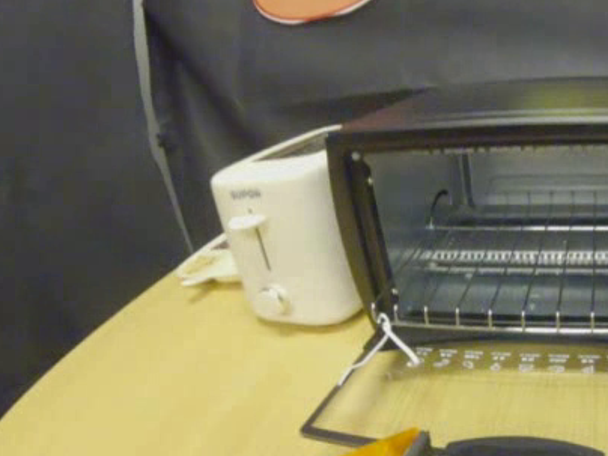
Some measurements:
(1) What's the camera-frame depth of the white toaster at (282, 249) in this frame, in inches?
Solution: 16.3 in
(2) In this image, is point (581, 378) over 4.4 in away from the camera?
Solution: yes
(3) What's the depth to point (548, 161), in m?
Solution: 0.445 m
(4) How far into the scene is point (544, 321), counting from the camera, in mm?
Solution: 297 mm
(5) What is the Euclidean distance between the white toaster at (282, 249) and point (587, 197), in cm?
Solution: 30.2 cm
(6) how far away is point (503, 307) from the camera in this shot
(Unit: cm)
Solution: 32.2 cm
